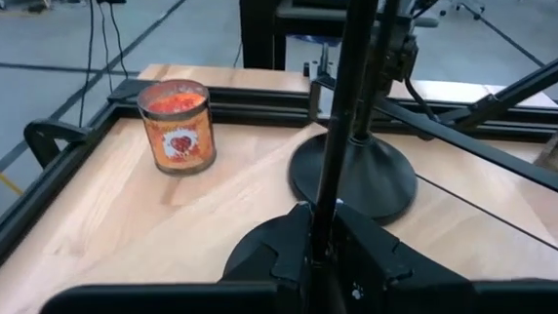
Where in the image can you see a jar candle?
(177, 126)

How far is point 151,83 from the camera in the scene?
0.506 meters

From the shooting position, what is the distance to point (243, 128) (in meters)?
0.456

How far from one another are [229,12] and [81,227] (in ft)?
11.679

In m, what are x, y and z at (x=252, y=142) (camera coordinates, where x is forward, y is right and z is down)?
(0.431, -0.036, -0.019)

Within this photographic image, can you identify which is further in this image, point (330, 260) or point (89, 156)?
point (89, 156)

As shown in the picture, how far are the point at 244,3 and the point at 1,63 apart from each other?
8.659 feet

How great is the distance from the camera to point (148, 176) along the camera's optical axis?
0.376 metres

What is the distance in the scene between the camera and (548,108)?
49.3 centimetres

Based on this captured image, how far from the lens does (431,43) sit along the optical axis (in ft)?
9.782

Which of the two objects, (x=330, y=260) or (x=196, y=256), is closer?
(x=330, y=260)

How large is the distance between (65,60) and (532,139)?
2.941 m

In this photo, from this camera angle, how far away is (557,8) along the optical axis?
4.004 meters

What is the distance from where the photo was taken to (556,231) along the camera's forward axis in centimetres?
32.9

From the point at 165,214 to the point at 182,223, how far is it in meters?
0.204

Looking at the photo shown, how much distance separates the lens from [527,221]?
0.339 metres

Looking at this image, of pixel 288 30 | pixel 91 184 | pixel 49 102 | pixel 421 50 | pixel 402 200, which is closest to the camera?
pixel 402 200

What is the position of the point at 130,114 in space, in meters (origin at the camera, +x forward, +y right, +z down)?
(0.461, -0.215, -0.061)
